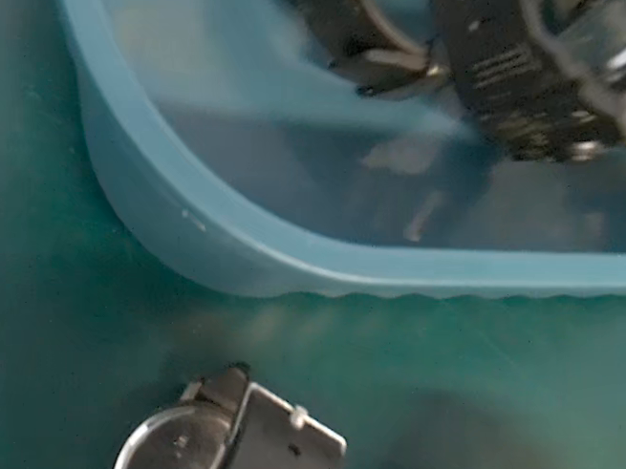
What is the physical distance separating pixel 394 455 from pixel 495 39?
95 millimetres

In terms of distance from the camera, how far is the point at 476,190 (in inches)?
7.58

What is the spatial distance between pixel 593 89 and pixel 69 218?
0.12 metres

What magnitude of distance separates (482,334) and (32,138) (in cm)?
12.9

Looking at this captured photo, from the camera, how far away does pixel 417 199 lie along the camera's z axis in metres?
0.18

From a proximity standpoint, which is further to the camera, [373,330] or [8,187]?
[373,330]

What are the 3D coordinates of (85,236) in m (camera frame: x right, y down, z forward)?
(-0.054, 0.001, 0.148)

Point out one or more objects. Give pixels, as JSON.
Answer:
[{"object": "blue box", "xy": [296, 262]}]

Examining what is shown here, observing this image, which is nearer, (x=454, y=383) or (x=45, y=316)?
(x=45, y=316)

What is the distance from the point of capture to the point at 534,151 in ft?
0.58

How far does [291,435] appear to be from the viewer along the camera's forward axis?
112 mm

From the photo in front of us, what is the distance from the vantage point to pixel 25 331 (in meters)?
0.14

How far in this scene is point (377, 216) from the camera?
0.18 m

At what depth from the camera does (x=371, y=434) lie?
168 mm

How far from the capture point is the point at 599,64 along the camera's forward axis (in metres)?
0.17

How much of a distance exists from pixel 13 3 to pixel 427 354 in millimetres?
133

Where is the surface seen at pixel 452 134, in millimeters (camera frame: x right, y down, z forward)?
(36, -23, 192)
